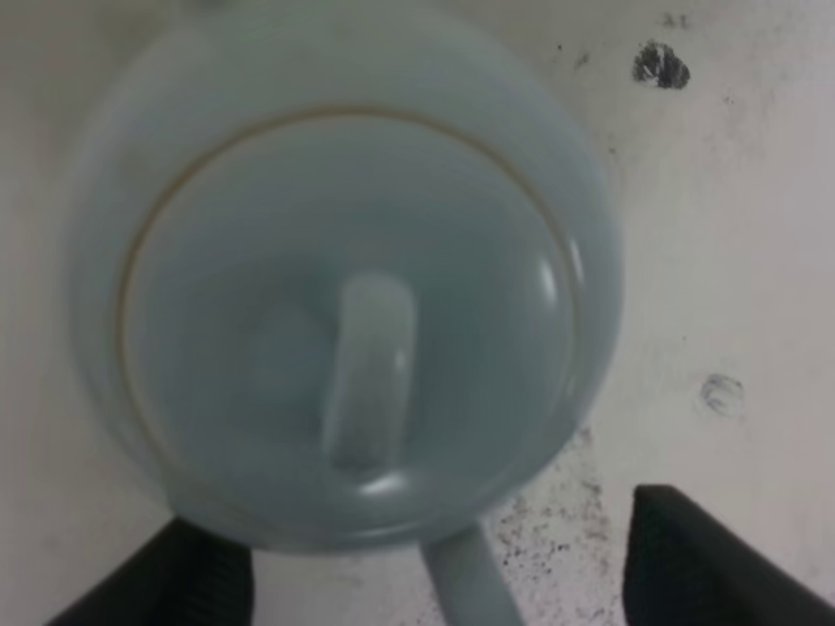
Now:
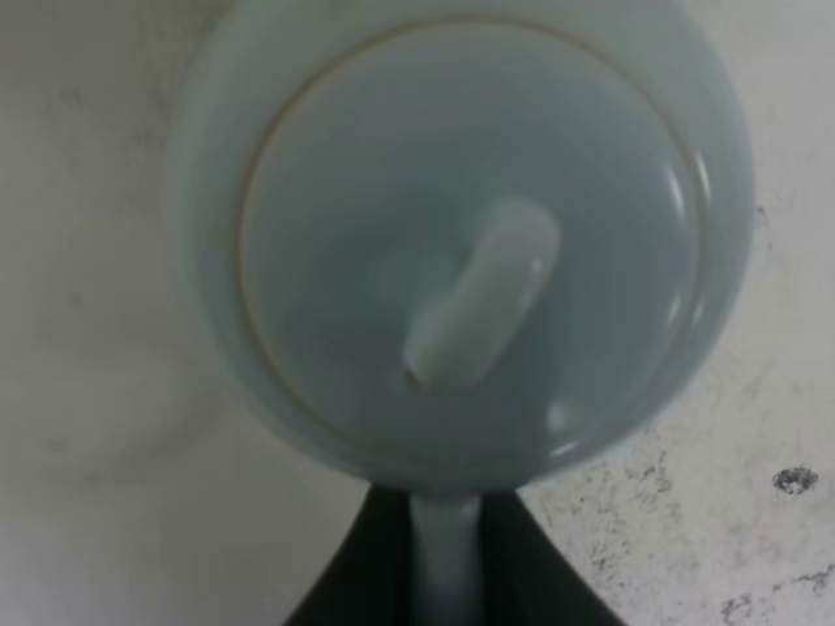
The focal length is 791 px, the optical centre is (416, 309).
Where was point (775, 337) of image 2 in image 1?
[734, 502]
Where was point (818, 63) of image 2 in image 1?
[808, 263]
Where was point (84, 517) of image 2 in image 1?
[35, 581]
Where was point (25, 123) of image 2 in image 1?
[73, 192]
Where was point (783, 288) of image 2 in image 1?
[747, 458]
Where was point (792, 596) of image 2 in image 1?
out of view
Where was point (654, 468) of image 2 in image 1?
[603, 611]
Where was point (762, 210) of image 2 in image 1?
[739, 384]
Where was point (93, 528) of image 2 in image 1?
[42, 594]
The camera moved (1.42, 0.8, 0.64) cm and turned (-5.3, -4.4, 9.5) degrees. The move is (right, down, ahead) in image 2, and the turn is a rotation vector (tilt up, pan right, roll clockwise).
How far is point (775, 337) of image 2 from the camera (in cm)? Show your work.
Same point in image 1: (734, 502)
Lens distortion: small
Without the rotation = (734, 502) rotated by (5.3, 4.4, -9.5) degrees = (824, 371)
Shift in x = 824 - 775 = 49 px
Pixels from centre = 824 - 416 = 408 px
Depth = (focal length * move right - pixels from centre * move ahead) / shift = (791 * 1.42 - 408 * 0.64) / 49 = (1123.22 - 261.12) / 49 = 862.1 / 49 = 17.6 cm
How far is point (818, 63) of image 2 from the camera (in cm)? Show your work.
Same point in image 1: (808, 263)
Lens distortion: small
Without the rotation = (808, 263) rotated by (5.3, 4.4, -9.5) degrees = (873, 112)
Shift in x = 873 - 818 = 55 px
Pixels from centre = 873 - 416 = 457 px
Depth = (focal length * move right - pixels from centre * move ahead) / shift = (791 * 1.42 - 457 * 0.64) / 55 = (1123.22 - 292.48) / 55 = 830.74 / 55 = 15.1 cm
